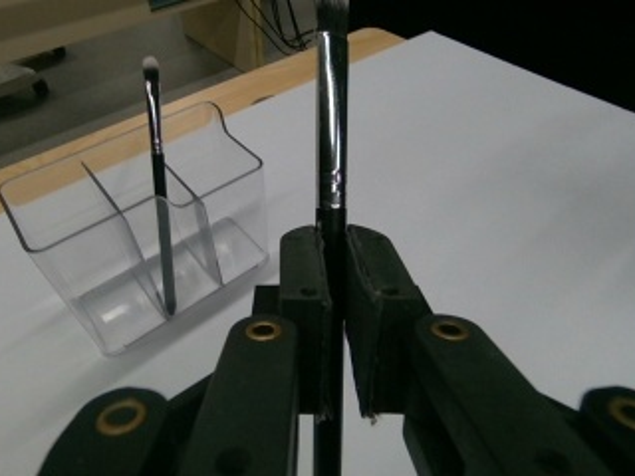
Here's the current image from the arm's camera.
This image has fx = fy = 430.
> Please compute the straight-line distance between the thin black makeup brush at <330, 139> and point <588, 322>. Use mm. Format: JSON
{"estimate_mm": 259}
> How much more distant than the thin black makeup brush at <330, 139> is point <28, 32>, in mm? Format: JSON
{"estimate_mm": 1036}
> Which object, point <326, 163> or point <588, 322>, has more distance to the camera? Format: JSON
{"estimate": "point <588, 322>"}
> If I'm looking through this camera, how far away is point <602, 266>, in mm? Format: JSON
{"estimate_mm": 314}
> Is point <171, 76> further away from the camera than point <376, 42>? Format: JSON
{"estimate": true}
